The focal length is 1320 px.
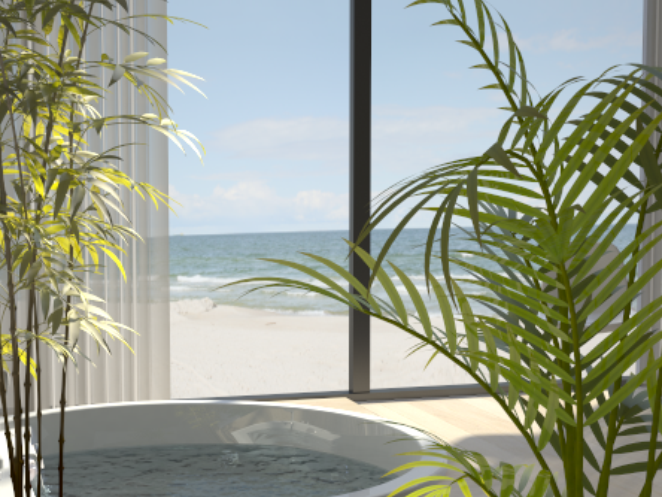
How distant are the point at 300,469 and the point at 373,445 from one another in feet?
0.85

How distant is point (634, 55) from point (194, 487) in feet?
42.8

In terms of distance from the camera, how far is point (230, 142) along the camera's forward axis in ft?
51.6

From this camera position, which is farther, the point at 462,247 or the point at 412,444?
the point at 462,247

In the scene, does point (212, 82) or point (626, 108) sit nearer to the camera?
point (626, 108)

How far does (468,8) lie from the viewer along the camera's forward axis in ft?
52.4

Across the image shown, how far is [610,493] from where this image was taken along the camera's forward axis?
4.05m

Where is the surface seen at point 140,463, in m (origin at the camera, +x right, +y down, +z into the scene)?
(-0.63, 0.71, 4.32)

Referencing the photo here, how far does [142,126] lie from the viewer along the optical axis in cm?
508

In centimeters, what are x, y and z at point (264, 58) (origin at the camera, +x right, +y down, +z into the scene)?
(-79, -225, 1574)

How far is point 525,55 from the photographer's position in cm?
1604

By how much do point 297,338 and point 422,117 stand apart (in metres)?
3.07

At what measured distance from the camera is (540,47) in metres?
16.0

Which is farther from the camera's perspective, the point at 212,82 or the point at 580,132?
the point at 212,82

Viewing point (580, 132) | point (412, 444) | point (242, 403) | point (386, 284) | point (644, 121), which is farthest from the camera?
point (242, 403)

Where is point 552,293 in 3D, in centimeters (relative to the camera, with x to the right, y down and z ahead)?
(91, 19, 548)

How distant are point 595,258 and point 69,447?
10.8ft

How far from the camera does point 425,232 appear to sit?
1613 cm

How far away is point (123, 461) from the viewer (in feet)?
14.2

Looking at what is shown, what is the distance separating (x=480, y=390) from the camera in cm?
570

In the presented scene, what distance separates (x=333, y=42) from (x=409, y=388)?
10.7 metres

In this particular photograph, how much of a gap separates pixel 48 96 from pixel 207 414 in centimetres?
230

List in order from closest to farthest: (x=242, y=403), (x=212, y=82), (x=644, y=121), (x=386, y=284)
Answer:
(x=386, y=284) < (x=644, y=121) < (x=242, y=403) < (x=212, y=82)
